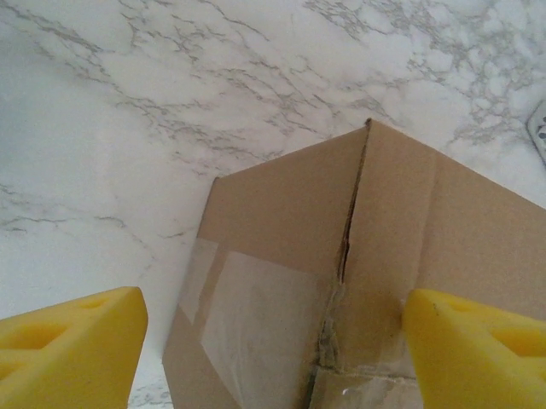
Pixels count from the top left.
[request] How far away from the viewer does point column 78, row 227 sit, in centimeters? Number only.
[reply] 20.4
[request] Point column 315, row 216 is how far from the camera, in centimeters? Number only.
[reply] 11.2
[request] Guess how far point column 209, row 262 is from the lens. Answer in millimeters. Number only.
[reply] 193
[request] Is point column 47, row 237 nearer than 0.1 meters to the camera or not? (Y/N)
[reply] N
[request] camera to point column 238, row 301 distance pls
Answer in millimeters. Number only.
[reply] 142
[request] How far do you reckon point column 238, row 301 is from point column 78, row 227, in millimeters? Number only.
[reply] 125
